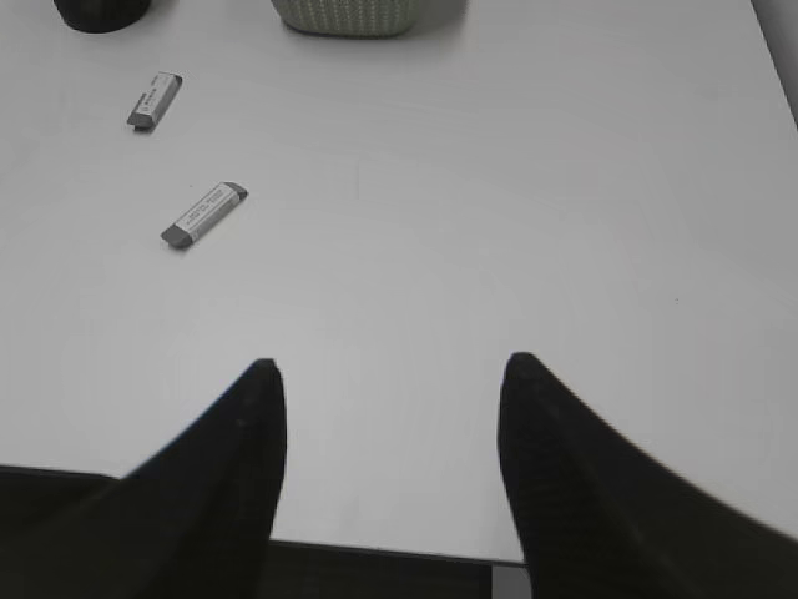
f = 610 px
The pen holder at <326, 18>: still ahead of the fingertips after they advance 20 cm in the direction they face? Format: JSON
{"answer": true}

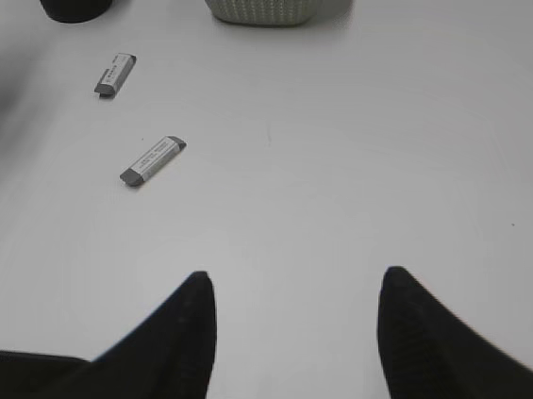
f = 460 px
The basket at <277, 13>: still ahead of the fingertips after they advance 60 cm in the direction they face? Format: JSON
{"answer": false}

